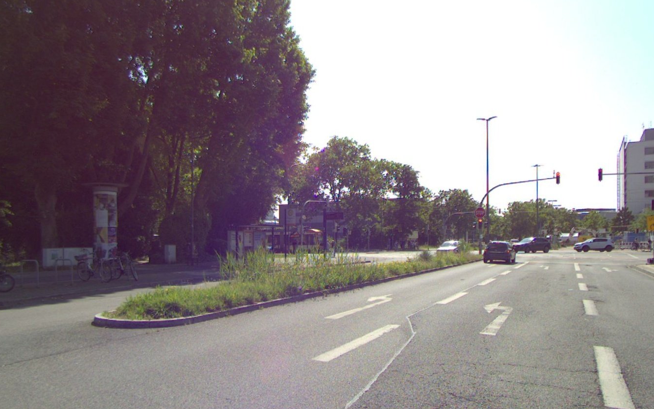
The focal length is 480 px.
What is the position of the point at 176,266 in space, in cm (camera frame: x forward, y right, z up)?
(2351, -746, -297)

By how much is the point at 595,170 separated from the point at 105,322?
1492 inches

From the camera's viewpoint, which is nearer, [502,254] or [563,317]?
[563,317]

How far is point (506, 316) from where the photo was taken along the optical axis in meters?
9.12

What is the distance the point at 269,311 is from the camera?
9.31 m

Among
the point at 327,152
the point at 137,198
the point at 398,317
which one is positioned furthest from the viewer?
the point at 327,152

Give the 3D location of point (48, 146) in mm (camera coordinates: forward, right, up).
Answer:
(21296, -12457, 2500)

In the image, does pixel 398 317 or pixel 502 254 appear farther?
pixel 502 254

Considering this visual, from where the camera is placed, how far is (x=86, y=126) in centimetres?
2126

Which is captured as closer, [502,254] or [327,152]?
[502,254]

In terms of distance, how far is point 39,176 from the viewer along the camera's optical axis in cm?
2301

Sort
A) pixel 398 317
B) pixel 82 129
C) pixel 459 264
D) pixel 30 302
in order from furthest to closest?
pixel 459 264 > pixel 82 129 > pixel 30 302 > pixel 398 317

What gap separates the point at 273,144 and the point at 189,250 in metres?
11.5

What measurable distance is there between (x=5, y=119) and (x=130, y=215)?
13.6 meters

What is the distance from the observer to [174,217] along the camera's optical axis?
30551mm

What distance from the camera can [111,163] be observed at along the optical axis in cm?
2858

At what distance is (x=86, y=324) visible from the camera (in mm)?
7430

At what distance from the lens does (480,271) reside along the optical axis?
21.5 metres

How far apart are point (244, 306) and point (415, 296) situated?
4.76m

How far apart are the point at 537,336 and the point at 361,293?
214 inches

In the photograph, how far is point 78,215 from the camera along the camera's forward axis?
2705 centimetres

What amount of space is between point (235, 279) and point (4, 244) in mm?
22352

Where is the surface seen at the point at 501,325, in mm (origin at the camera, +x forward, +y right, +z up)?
(8157, 2941, -1976)
